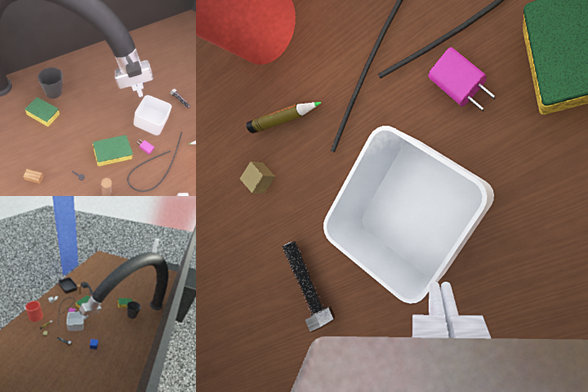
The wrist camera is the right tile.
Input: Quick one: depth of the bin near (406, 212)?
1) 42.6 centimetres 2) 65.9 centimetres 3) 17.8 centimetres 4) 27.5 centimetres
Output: 4)
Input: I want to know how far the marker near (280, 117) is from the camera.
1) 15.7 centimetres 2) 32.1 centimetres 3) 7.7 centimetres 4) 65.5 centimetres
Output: 2)
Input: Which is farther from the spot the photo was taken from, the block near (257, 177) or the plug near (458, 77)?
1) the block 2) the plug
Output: 1)
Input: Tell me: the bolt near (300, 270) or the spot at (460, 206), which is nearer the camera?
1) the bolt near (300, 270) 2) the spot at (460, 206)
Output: 2)
